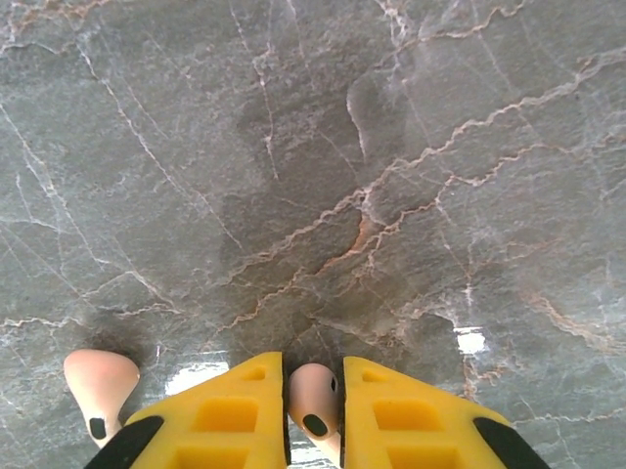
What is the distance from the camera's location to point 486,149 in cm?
7.6

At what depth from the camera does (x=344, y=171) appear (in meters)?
0.079

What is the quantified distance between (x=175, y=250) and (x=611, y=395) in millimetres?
110

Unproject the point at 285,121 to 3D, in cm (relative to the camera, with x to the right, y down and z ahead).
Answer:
(-0.6, -2.2, 7.6)

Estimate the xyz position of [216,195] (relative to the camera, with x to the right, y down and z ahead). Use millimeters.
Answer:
(-21, -8, 81)

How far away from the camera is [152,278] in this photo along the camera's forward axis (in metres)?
0.088

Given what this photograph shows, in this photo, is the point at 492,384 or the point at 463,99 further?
the point at 492,384

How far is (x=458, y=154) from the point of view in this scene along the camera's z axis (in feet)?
0.252

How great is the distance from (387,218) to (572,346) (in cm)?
5.5

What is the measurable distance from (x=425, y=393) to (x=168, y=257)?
61mm

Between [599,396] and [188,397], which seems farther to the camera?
[599,396]

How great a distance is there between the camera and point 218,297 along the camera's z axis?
0.292 ft

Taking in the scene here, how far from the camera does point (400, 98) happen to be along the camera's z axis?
74mm

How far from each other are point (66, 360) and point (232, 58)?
0.077 metres

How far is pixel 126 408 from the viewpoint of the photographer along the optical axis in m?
0.100

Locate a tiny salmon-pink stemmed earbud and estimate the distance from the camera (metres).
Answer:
(313, 403), 0.087 metres

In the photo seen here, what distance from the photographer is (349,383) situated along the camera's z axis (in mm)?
76
